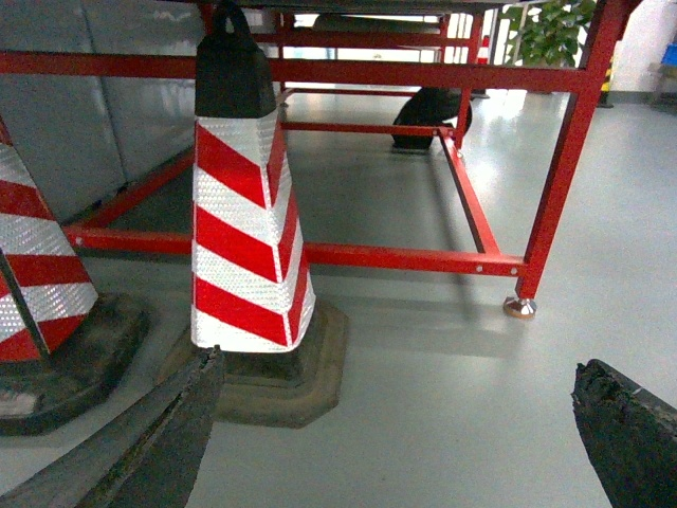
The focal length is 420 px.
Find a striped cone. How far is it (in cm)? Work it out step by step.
Pixel: (252, 290)
Endpoints: (194, 230), (301, 231)
Span in the image = √((301 − 194)² + (231 − 230)²) = 107 px
Physical span ≈ 19.9 cm
Depth = focal length × physical span ÷ span in the image = 420 × 19.9 ÷ 107 = 78.1 cm
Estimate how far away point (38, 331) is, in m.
0.74
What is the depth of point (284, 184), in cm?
73.9
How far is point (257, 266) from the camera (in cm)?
71.4
